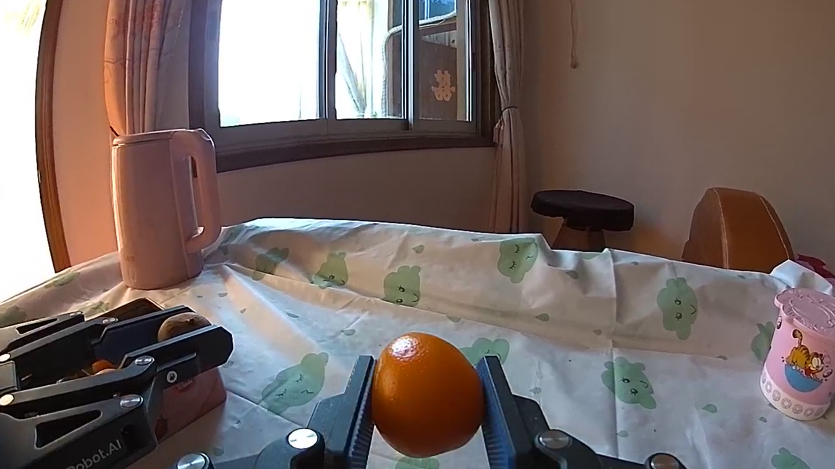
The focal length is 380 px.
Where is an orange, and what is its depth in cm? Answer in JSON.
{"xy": [427, 398], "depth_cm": 9.5}
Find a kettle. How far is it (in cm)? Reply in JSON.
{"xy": [165, 176], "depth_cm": 40.6}
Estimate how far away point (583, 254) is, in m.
0.388
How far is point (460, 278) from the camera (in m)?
0.389
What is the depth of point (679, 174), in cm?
187.2
